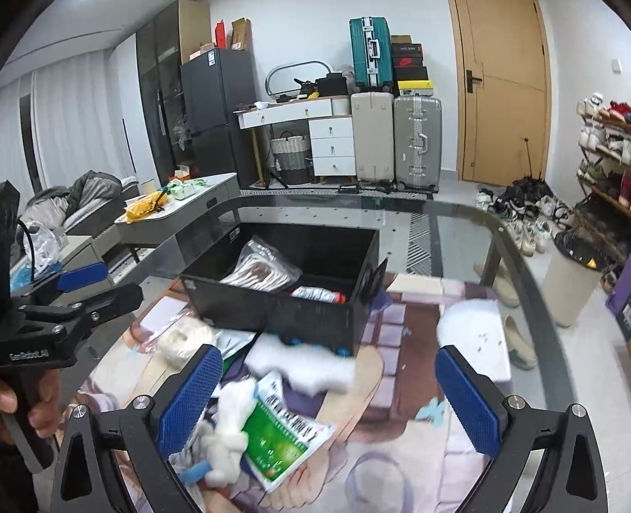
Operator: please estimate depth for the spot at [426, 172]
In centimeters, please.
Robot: About 170.9 cm.
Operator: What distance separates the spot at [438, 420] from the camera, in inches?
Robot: About 6.0 in.
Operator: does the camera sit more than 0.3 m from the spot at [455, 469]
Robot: No.
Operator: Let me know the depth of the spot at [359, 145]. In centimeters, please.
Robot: About 181.4 cm.
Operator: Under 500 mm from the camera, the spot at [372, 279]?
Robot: Yes.
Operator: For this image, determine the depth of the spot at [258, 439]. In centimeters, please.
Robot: About 15.1 cm.
